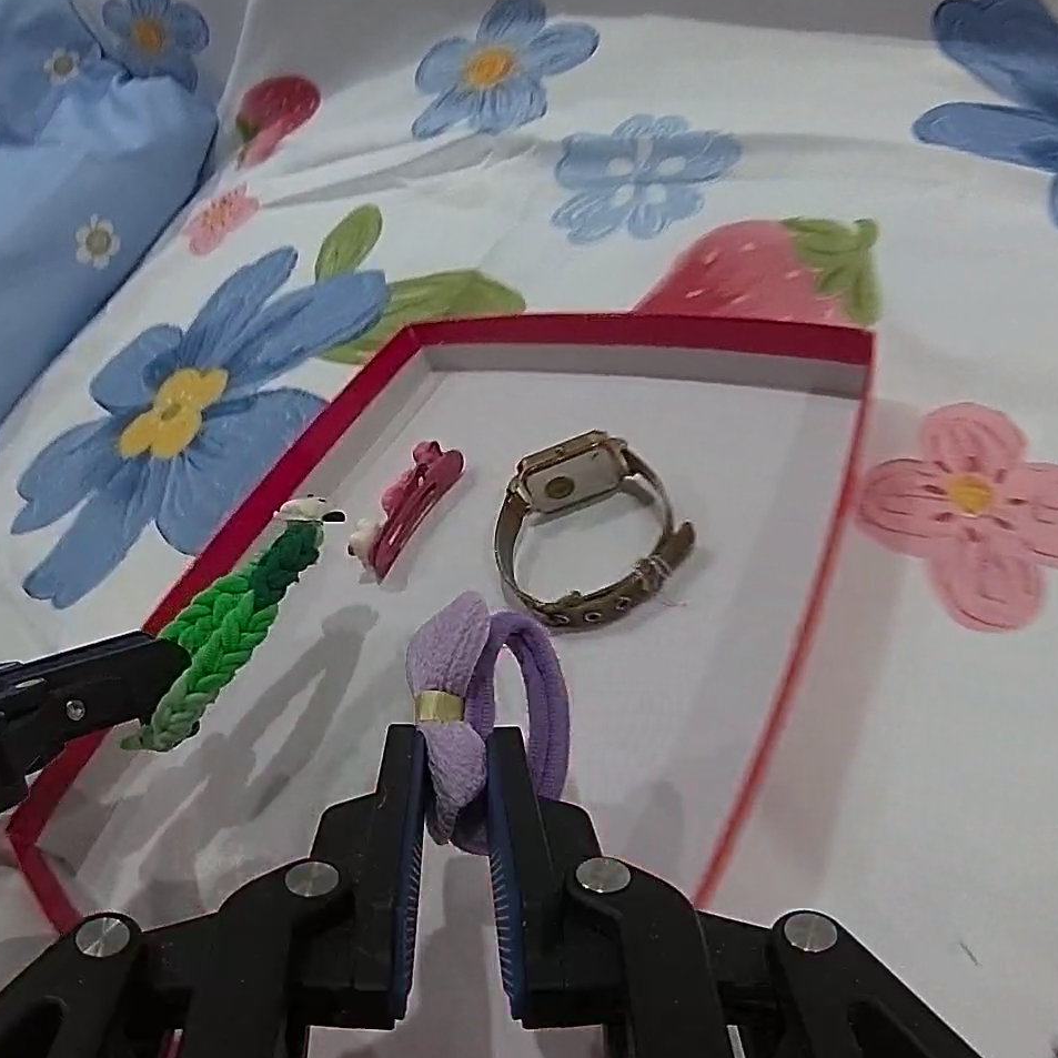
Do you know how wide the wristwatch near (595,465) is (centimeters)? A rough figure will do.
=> Just about 6 centimeters.
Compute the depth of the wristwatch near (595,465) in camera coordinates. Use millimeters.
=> Its depth is about 218 millimeters.
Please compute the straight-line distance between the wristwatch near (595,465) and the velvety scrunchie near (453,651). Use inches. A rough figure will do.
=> About 4 inches.
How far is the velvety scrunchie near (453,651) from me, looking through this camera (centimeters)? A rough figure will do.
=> Maybe 14 centimeters.
